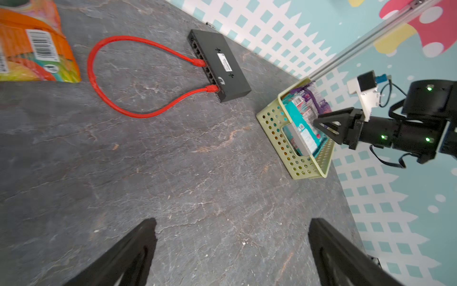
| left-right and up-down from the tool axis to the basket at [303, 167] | right: 7.0 inches, down: 5.8 inches |
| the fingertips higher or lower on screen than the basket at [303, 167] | lower |
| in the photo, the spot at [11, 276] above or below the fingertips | below |
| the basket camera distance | 15.3 inches |
